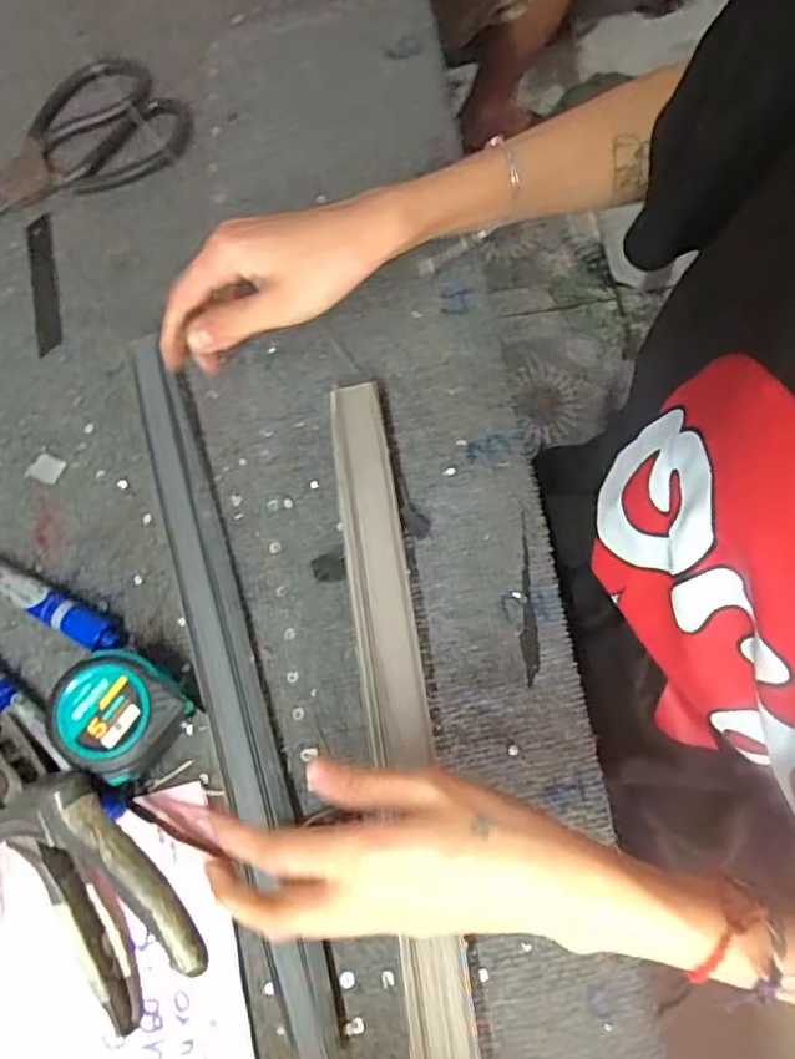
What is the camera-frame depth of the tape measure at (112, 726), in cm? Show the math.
Opposite edges: (153, 663), (72, 765)
Actual size across the line of sight ≈ 7.0 cm
Size in pixels = √((153 - 72)² + (765 - 663)²) = 130 px
Focal length ≈ 730 px
Depth = focal length × actual size / size in pixels = 730 × 7.0 / 130 = 39.3 cm
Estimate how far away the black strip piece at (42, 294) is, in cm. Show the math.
Opposite edges: (38, 217), (51, 352)
Actual size across the line of sight ≈ 8.9 cm
Size in pixels = √((51 - 38)² + (352 - 217)²) = 136 px
Depth = focal length × actual size / size in pixels = 730 × 8.9 / 136 = 47.8 cm
